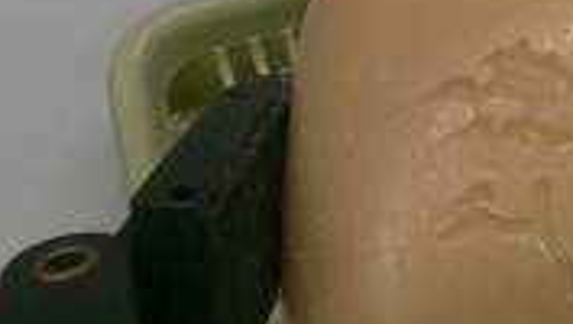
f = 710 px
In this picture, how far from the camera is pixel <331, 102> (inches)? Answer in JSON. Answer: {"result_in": 3.3}
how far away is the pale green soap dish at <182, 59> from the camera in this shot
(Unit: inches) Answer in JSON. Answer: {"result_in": 6.9}
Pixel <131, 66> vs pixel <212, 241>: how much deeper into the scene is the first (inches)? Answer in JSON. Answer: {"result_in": 3.8}
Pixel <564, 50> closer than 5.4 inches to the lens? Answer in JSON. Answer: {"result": true}
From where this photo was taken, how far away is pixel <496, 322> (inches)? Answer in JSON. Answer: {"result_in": 2.8}
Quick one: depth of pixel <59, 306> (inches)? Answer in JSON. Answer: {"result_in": 2.6}
